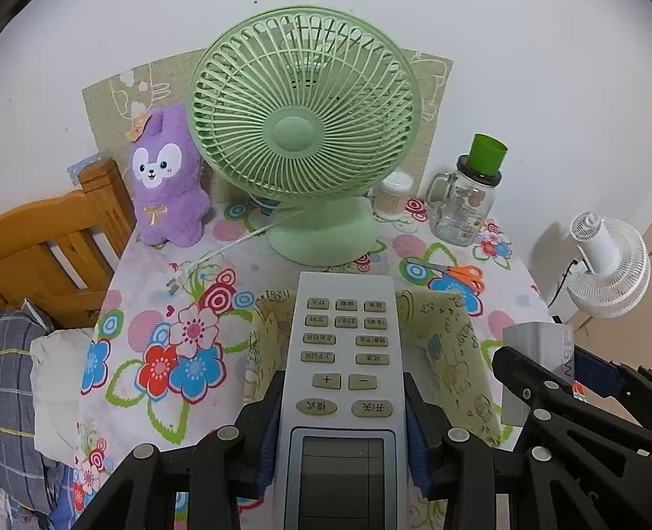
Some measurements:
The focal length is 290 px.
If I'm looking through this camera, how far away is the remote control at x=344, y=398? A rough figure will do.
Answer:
90 millimeters.
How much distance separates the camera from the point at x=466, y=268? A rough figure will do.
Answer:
422 millimeters.
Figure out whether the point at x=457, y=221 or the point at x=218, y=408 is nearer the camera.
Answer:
The point at x=218, y=408.
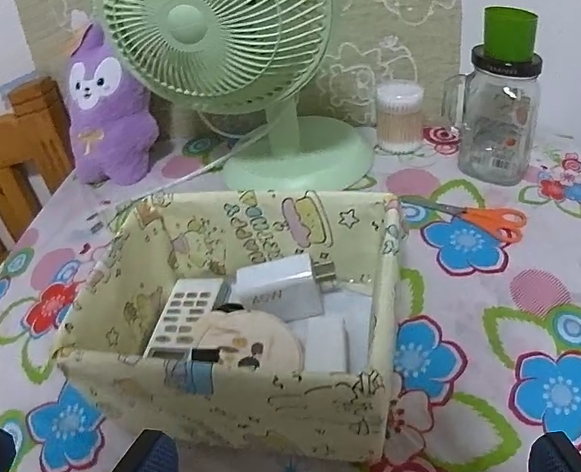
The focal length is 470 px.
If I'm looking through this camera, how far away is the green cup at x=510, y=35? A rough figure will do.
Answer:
371 millimeters.
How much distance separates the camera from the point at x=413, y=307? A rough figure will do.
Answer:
355 millimeters.
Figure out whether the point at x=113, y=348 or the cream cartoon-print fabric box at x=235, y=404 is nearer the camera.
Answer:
The cream cartoon-print fabric box at x=235, y=404.
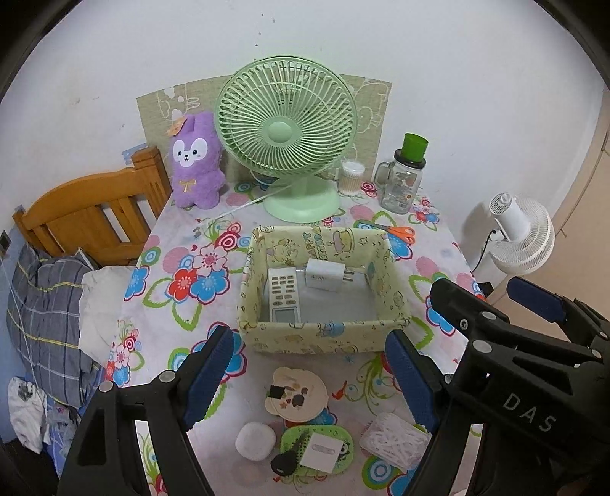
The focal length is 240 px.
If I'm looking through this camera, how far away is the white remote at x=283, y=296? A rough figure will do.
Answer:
339 millimeters.
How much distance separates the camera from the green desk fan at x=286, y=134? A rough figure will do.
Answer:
288 millimeters.
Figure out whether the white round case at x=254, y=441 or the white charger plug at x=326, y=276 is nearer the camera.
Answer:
The white round case.
